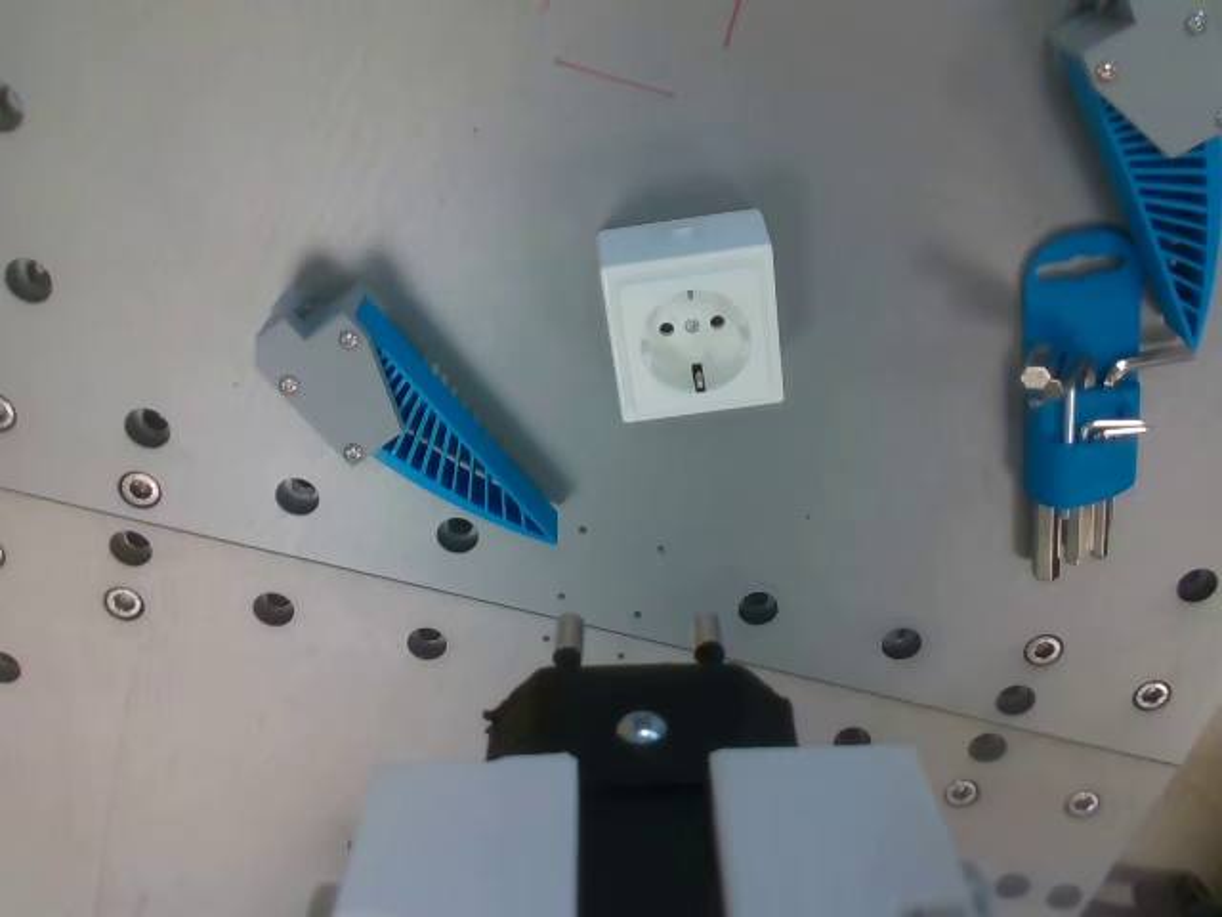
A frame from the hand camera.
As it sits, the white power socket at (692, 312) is 2.0 inches tall.
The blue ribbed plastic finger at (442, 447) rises 1.3 inches from the work surface.
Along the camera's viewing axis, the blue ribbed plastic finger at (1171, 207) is 16.4 inches out.
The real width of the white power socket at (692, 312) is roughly 2.3 inches.
